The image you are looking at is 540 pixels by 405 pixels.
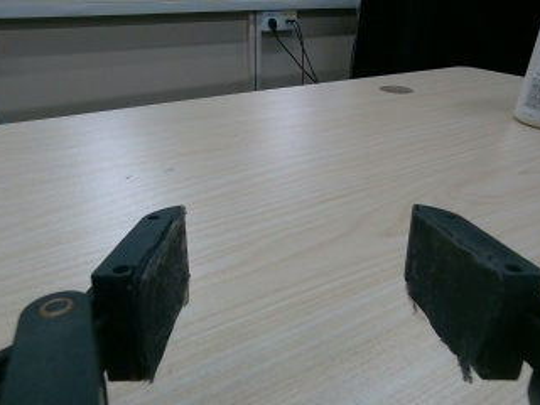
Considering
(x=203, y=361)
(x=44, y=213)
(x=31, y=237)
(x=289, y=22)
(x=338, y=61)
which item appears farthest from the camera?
(x=338, y=61)

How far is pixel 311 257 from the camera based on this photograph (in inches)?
8.36

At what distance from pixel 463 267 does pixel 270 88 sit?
1675 millimetres

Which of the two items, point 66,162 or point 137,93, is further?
point 137,93

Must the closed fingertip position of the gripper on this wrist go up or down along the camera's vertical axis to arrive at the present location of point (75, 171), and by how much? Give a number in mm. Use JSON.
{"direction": "up", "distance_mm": 34}

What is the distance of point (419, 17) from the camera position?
132.8 centimetres

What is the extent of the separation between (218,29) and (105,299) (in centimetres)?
154.7

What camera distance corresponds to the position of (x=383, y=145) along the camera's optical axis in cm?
37.4

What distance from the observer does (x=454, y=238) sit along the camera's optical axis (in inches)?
3.14

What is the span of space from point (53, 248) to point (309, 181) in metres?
0.187

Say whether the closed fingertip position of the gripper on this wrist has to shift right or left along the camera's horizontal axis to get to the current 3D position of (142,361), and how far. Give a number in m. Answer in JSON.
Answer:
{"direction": "left", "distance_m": 0.033}

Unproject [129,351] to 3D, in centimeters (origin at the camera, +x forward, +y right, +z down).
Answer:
(6.7, -2.6, 2.8)

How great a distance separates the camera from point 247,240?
0.226 metres

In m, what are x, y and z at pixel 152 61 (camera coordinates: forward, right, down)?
(1.371, -0.441, -0.530)

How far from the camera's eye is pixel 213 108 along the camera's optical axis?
48.9 centimetres

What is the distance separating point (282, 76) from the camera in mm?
1662

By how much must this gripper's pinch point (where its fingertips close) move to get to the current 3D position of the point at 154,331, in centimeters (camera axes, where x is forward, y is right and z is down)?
(-4.2, -3.2, 1.8)

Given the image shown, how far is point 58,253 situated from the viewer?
0.211m

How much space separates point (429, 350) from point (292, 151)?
0.236 metres

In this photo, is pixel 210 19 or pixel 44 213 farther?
pixel 210 19

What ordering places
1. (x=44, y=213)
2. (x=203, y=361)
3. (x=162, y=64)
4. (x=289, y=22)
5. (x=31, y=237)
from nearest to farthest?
(x=203, y=361) → (x=31, y=237) → (x=44, y=213) → (x=162, y=64) → (x=289, y=22)

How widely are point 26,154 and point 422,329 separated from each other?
1.193 feet

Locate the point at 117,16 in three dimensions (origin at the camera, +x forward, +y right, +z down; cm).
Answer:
(125.4, -52.7, -64.4)

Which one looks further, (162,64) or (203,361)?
(162,64)

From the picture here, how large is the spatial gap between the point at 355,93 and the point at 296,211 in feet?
1.270

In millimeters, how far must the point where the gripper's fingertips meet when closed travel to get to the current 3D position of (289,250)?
106

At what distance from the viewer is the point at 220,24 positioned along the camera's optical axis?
1430 millimetres
